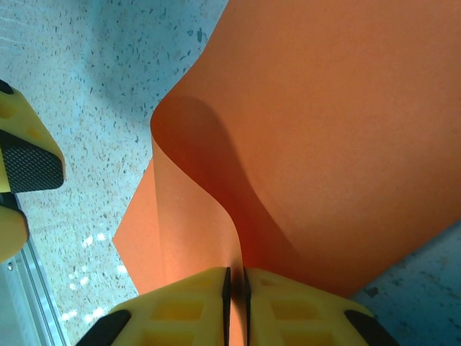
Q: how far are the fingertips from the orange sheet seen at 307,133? 5.3 cm
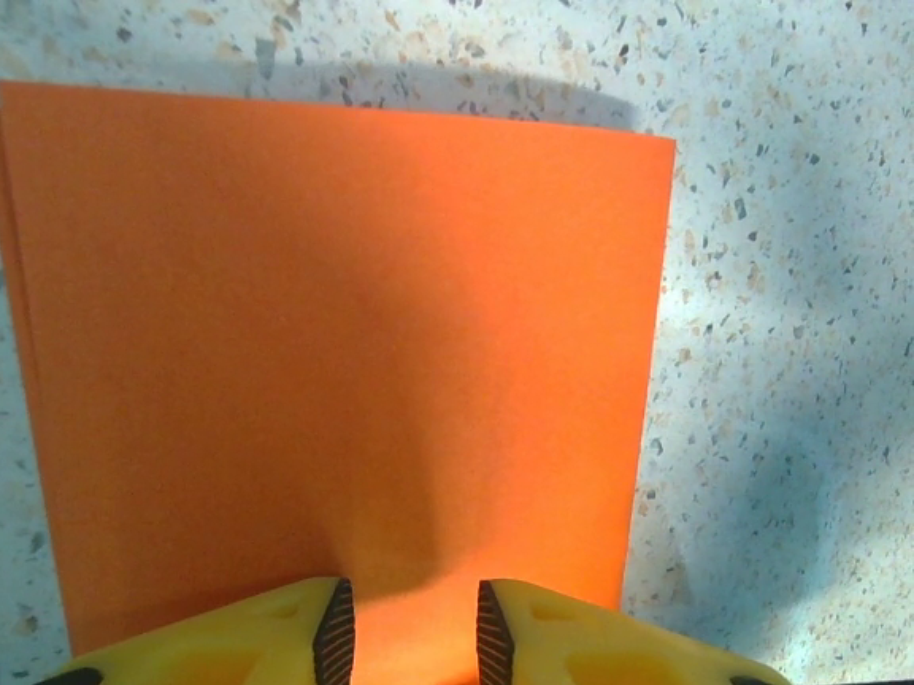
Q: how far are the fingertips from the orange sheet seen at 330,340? 4.2 cm
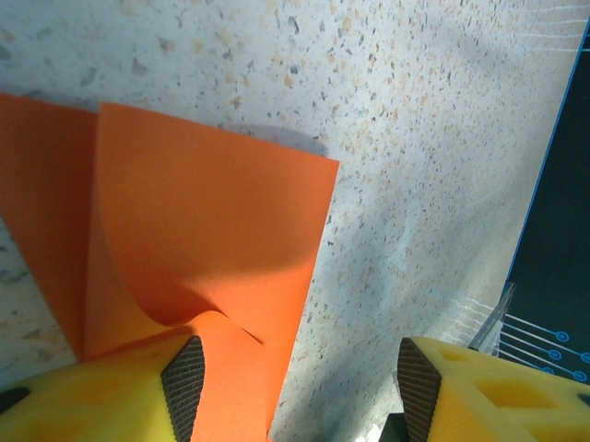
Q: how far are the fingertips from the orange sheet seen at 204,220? 4.2 cm
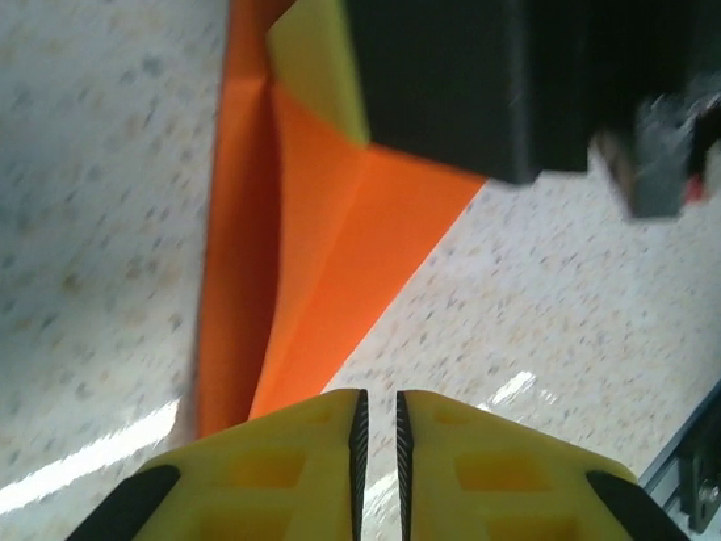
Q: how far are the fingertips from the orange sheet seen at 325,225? 6.5 cm
